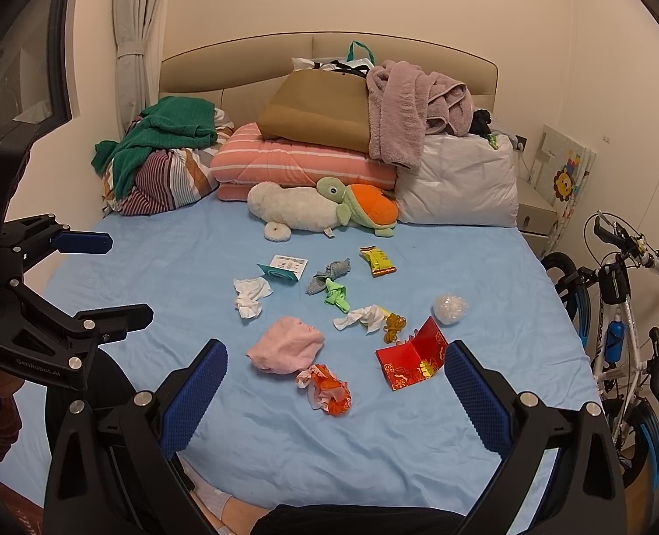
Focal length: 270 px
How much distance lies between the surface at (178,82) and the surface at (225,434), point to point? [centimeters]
approx. 152.2 cm
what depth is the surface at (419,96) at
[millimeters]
approx. 658 mm
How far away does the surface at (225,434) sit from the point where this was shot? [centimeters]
approx. 36.8 cm
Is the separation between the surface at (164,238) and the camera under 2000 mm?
yes
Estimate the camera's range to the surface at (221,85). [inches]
approx. 40.9 in
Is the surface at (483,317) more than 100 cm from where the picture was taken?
no
